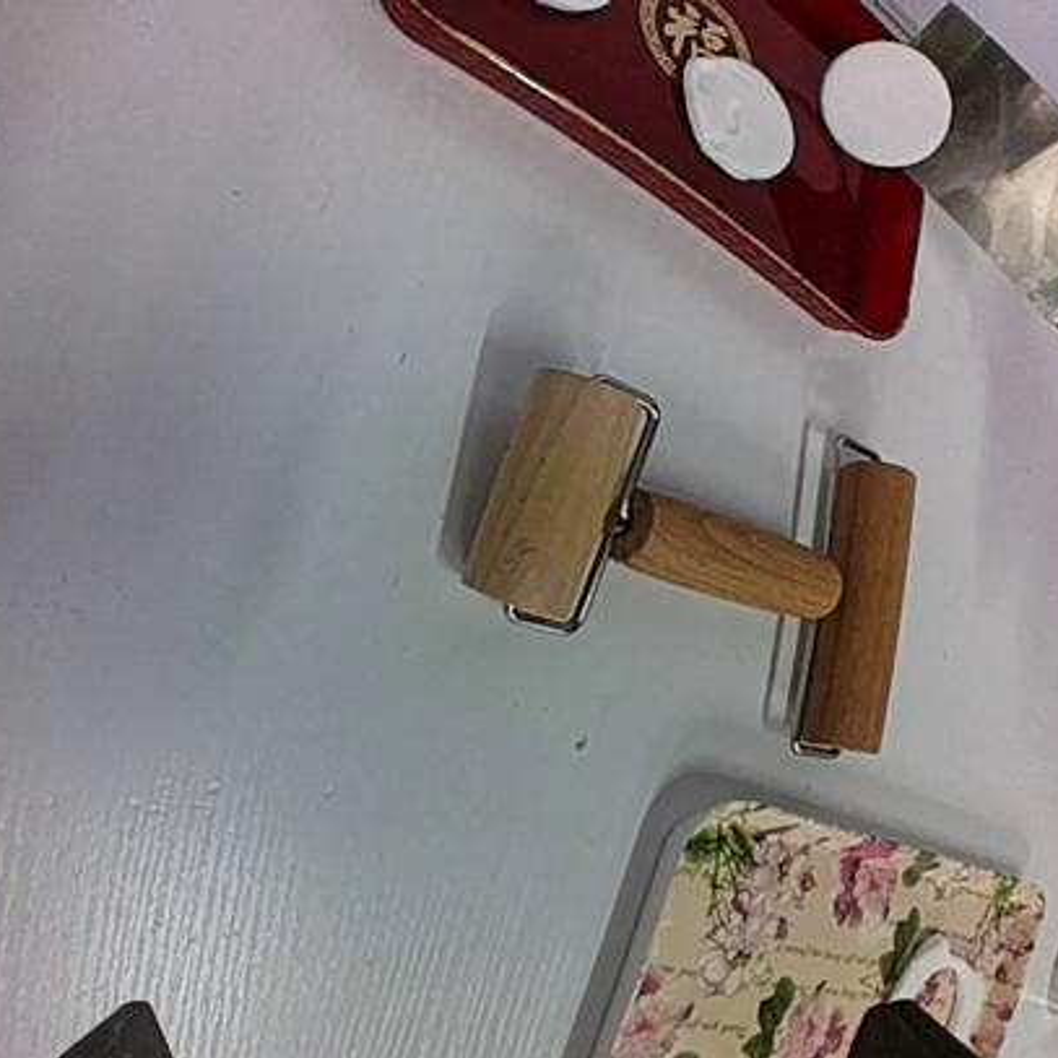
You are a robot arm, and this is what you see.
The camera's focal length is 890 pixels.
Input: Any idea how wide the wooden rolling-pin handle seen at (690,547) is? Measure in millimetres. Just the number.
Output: 23
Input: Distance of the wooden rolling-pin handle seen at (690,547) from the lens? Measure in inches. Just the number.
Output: 9.8
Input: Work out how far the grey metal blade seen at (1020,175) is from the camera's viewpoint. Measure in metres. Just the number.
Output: 0.293
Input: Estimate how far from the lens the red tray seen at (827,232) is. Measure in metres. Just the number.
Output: 0.320
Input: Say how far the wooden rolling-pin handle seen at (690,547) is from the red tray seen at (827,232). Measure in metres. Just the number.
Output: 0.169
